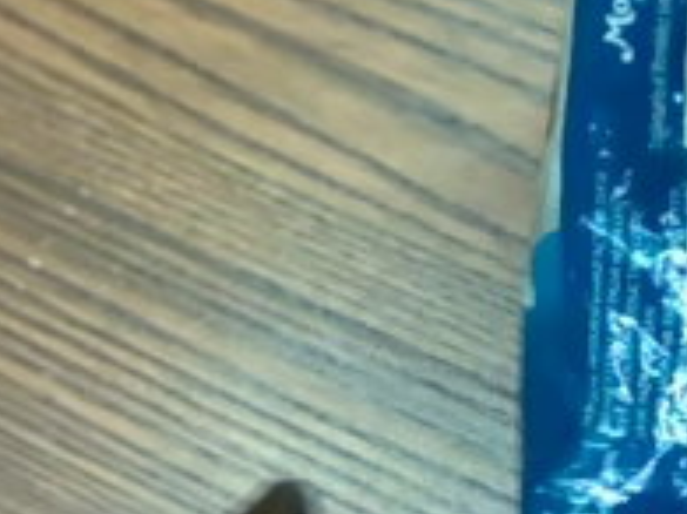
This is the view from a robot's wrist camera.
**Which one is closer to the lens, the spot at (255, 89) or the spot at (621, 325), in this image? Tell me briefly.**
The spot at (621, 325), it seems.

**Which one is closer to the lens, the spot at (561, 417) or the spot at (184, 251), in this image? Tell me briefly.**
The spot at (561, 417), it seems.

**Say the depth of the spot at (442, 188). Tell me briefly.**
Around 6.2 in.

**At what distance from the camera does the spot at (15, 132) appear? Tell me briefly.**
Somewhere near 7.0 in.

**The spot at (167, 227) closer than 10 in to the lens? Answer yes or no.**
yes

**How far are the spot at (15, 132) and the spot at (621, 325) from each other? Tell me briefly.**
~4.0 in

